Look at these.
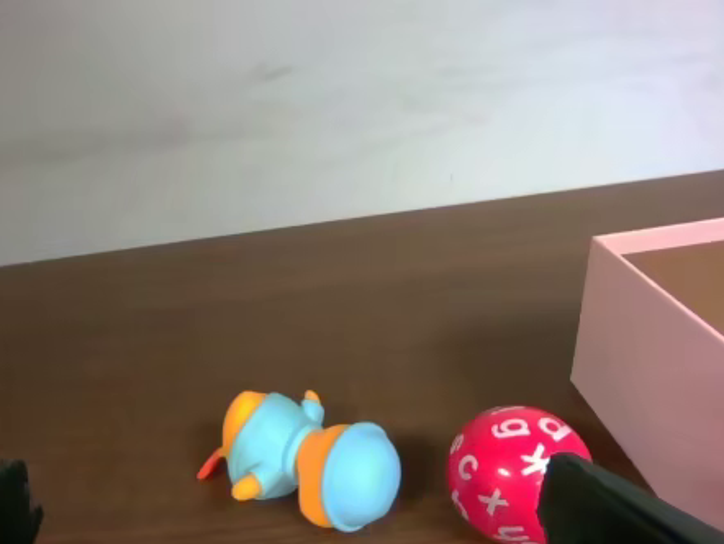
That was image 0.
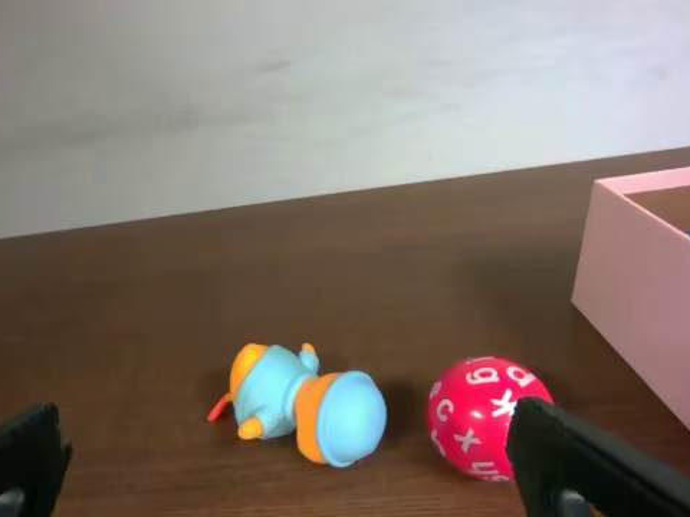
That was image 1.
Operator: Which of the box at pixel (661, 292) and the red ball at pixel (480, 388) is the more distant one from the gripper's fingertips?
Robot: the box
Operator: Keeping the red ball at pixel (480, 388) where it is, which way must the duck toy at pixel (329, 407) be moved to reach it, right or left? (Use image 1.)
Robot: right
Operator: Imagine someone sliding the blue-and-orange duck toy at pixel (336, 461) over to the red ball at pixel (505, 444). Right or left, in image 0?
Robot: right
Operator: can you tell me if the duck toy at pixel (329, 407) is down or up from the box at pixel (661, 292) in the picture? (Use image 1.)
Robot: down
